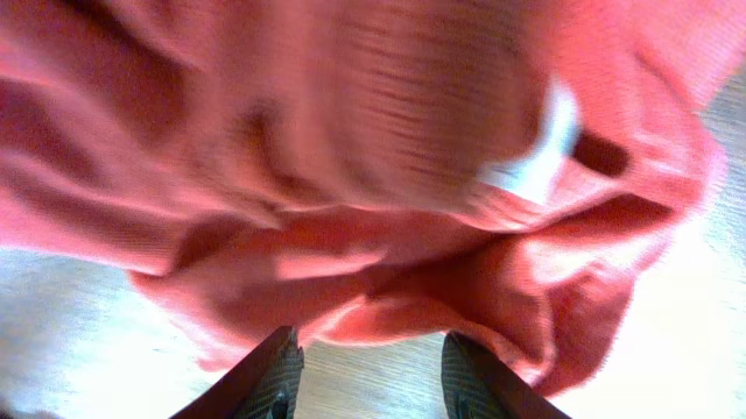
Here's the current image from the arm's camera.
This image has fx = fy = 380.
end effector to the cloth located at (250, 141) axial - 5.9 cm.
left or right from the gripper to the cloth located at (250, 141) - Left.
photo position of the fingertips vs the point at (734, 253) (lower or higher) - Lower.
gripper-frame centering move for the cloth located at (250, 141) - 4.2 cm left, 3.7 cm up.
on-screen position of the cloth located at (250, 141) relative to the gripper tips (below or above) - Above.
